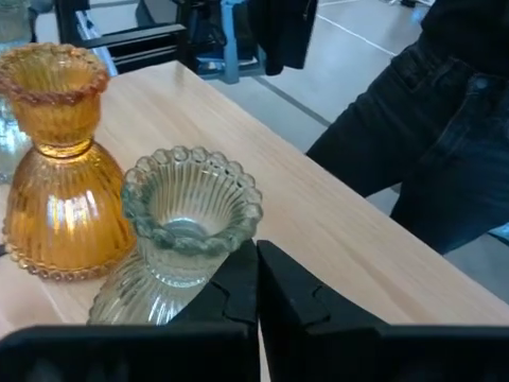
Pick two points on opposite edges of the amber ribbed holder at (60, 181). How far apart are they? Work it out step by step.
True span ~ 10.3 cm
Edge pixels: (39, 44), (75, 280)
Apparent span = sqrt((75 - 39)**2 + (280 - 44)**2) = 239 px
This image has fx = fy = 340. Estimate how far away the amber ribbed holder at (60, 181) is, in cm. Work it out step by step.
Depth = focal length * true span / apparent span = 340 * 10.3 / 239 = 14.7 cm
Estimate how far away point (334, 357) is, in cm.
4.8
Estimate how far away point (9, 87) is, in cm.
11.4
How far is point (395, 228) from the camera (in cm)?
22.5
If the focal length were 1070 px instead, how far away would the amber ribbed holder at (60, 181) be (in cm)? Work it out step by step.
Depth = focal length * true span / apparent span = 1070 * 10.3 / 239 = 46.1 cm
